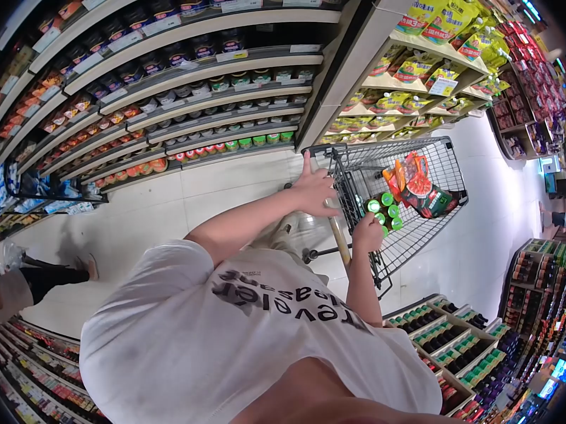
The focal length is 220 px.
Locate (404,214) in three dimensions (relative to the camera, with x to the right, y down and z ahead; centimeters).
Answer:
(67.7, 1.1, 107.7)

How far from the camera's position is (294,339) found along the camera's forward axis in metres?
0.21

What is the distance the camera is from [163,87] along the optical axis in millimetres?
522

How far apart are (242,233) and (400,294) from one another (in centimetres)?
168.8

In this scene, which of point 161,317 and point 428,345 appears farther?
point 428,345

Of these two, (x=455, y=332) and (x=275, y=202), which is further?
(x=455, y=332)

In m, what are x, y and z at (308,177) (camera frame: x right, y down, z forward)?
(0.064, -0.088, 0.546)

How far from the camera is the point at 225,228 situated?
1.330 ft

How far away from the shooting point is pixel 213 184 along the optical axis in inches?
55.70

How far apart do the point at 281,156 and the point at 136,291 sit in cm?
133.6

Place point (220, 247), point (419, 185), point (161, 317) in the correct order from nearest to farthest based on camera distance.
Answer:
point (161, 317), point (220, 247), point (419, 185)

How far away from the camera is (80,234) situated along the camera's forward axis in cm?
129.0

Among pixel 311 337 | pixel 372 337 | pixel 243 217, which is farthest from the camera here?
pixel 243 217

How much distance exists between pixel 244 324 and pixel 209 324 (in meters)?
0.04

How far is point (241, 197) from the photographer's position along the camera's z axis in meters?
1.43

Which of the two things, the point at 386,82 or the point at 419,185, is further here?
the point at 419,185

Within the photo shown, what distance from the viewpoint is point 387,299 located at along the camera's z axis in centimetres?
156.2

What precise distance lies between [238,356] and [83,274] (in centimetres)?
262.0

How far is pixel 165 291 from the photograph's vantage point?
19.4 centimetres

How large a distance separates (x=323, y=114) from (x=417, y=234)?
673mm

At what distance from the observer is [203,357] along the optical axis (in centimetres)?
14.9

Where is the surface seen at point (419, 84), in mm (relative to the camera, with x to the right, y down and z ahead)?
(548, -513, 631)

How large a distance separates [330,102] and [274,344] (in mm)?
820
